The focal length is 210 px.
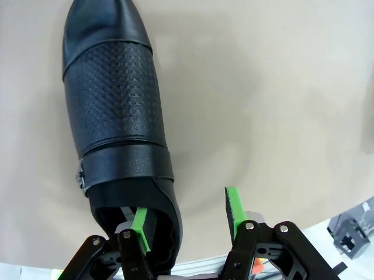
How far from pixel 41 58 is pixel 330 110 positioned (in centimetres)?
35.0

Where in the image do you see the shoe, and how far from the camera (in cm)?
[113,116], 13.9 cm

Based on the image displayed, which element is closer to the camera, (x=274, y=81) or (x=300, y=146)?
(x=274, y=81)

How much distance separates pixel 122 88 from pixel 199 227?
223 mm

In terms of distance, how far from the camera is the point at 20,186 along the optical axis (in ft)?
0.722

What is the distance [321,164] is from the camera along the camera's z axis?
27.6cm

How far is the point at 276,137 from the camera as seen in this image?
0.244 m

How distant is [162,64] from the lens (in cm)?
19.2

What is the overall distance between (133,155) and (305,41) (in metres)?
0.220

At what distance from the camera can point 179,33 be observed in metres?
0.181

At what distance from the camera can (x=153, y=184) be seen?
0.138 m

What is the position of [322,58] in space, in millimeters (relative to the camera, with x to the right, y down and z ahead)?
(165, -105, 209)

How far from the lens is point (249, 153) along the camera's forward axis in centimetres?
24.7

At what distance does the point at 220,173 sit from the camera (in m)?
0.252

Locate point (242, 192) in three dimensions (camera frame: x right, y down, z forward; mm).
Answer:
(71, 64, 271)

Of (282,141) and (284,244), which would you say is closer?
(284,244)

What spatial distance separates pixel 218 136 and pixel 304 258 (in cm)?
16.9

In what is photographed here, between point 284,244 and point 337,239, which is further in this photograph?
point 337,239
